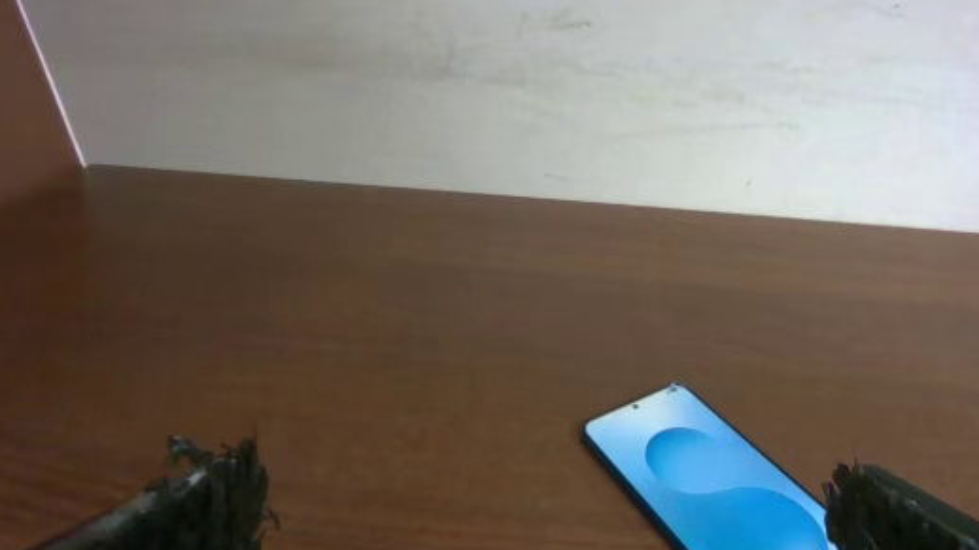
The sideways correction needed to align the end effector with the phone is 0.08 m right.
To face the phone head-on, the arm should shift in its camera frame down.
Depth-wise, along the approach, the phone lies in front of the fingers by 0.15 m.
